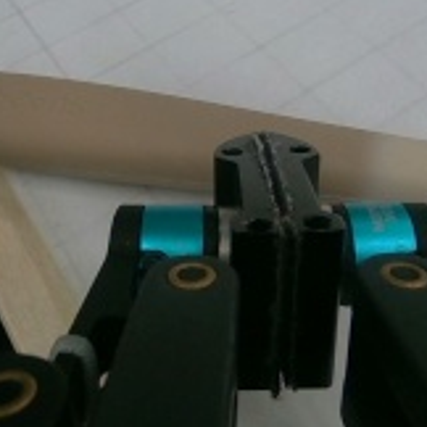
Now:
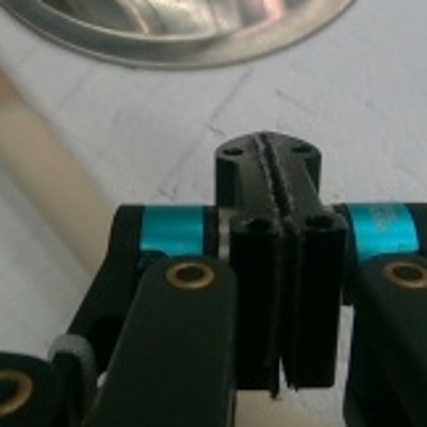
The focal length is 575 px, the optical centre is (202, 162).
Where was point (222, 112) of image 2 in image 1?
out of view
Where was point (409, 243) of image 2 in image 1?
on the gripper
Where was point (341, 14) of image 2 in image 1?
out of view
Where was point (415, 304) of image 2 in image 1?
on the gripper
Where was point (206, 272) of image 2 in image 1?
on the gripper
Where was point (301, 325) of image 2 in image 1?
on the gripper
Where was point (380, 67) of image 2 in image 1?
out of view
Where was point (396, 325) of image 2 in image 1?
on the gripper
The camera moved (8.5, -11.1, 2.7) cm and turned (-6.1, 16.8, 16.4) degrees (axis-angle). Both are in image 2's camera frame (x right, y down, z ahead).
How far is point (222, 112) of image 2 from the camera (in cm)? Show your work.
Same point in image 1: out of view, so can't triangulate
Estimated depth ≈ 16.6 cm
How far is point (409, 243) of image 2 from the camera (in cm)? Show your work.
Same point in image 1: it moves with the camera, so can't triangulate
Estimated depth ≈ 7.7 cm
